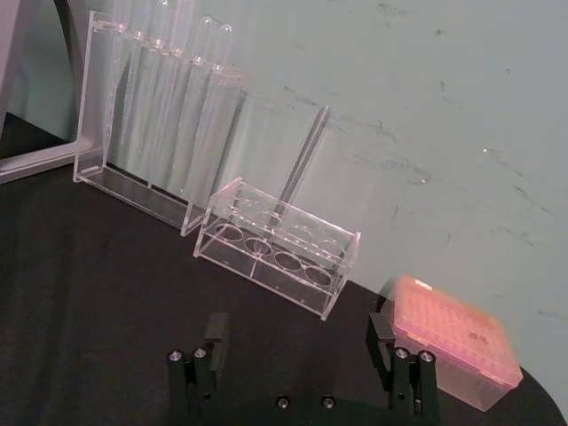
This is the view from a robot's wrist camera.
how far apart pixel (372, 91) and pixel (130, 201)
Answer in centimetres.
approximately 29.5 cm

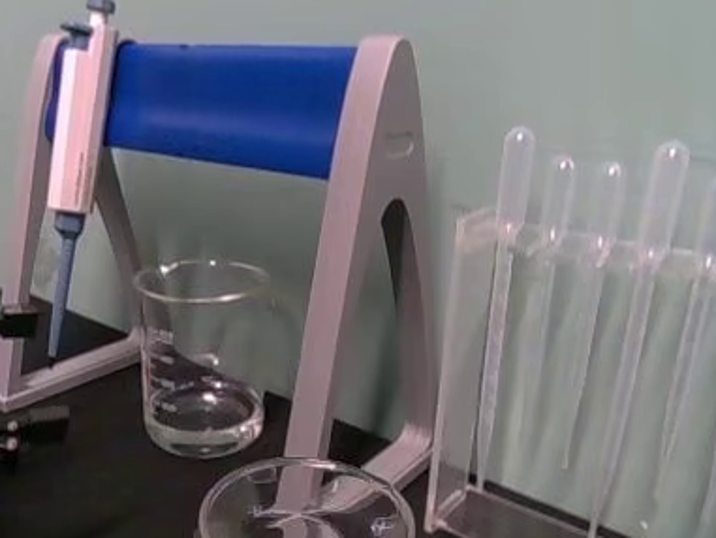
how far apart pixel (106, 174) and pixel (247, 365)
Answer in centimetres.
approximately 19.1 cm

